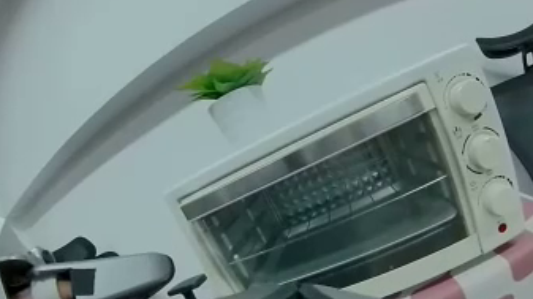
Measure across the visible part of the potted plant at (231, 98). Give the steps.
Real size ≈ 12.4 cm
Endpoints: (212, 117), (266, 65)
Size in the image = √((266 − 212)² + (117 − 65)²) = 75 px
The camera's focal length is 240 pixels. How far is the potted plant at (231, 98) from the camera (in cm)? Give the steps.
Distance = focal length × real size ÷ size in the image = 240 × 12.4 ÷ 75 = 39.7 cm
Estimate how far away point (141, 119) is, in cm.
101.6
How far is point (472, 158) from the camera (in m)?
0.228
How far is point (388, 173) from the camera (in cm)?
48.1
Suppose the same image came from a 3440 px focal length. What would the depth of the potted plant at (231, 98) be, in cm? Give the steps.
Distance = focal length × real size ÷ size in the image = 3440 × 12.4 ÷ 75 = 568.7 cm
